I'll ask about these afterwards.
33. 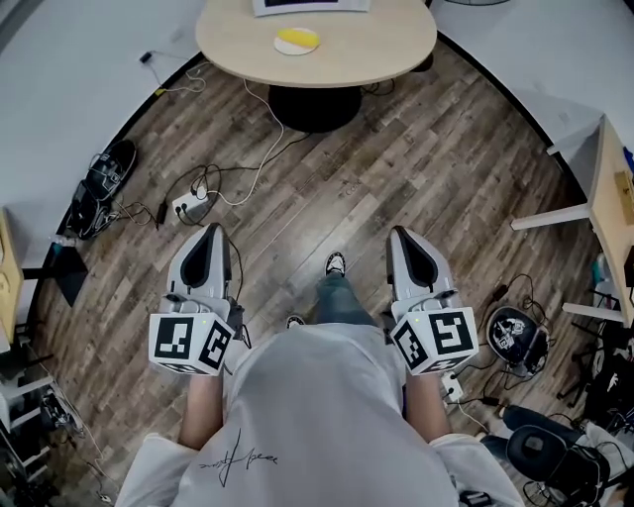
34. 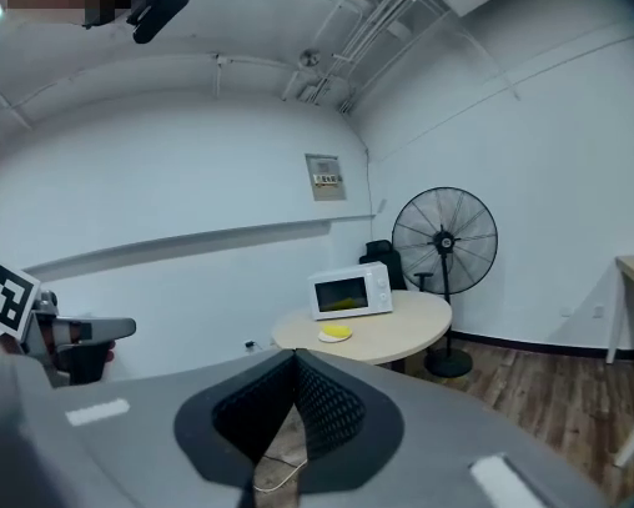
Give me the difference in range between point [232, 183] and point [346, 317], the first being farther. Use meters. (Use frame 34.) 0.53 m
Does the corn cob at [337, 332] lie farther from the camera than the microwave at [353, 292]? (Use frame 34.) No
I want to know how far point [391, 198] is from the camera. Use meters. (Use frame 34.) 2.14 m
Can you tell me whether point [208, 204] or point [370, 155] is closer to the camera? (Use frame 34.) Point [208, 204]
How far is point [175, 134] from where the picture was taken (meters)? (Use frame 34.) 1.30 m
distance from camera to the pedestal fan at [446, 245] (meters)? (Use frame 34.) 1.27 m
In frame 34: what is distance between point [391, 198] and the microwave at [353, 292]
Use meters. 1.59 m
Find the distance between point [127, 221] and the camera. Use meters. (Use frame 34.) 1.08 m
